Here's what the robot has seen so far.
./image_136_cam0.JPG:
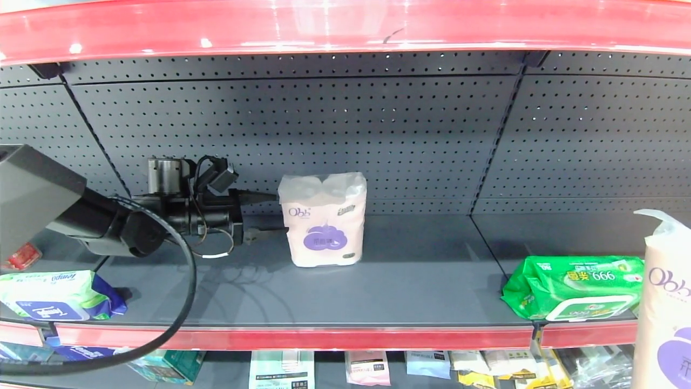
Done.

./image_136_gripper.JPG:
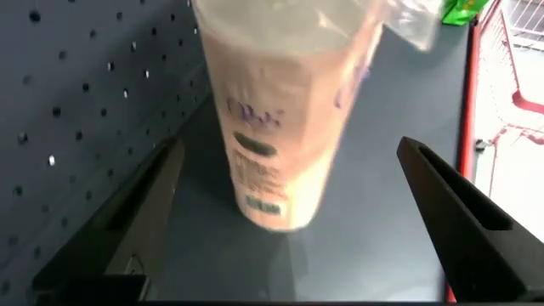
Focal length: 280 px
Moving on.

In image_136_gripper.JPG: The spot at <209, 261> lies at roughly 24 centimeters from the camera.
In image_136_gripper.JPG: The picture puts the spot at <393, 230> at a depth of 24 centimeters.
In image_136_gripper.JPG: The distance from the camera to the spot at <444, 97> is 33 centimeters.
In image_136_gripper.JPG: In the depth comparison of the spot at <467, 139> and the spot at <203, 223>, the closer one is the spot at <203, 223>.
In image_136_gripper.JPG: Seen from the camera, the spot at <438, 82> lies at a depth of 34 centimeters.
